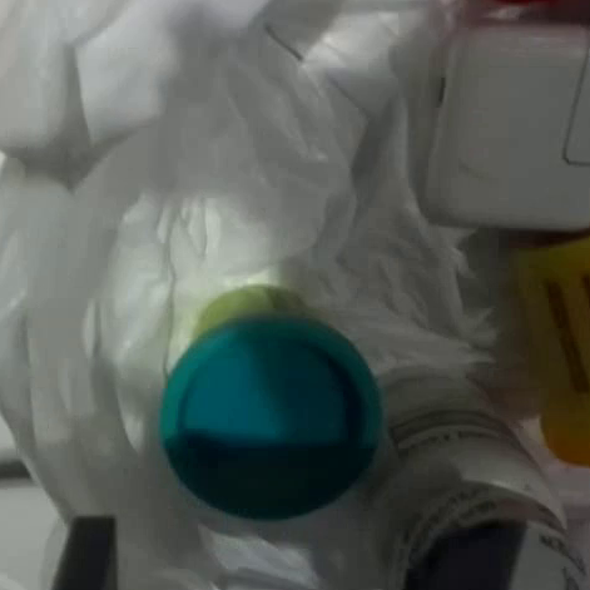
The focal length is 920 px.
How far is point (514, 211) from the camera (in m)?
0.21
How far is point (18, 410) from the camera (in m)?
0.20
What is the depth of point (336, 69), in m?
0.23
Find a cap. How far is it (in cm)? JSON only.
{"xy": [268, 407], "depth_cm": 21.2}
